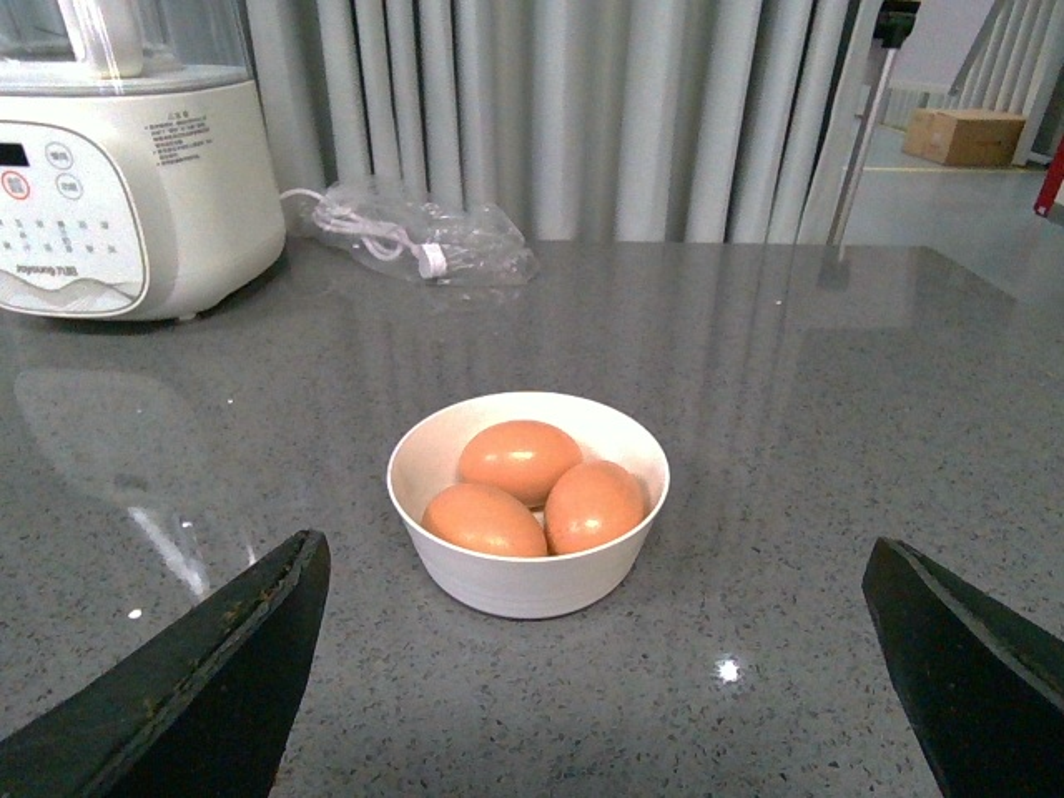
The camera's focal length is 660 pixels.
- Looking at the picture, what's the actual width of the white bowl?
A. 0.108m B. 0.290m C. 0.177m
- A. 0.108m
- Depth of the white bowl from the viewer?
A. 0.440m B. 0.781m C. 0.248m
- C. 0.248m
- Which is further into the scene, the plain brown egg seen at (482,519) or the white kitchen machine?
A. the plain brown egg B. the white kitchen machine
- B. the white kitchen machine
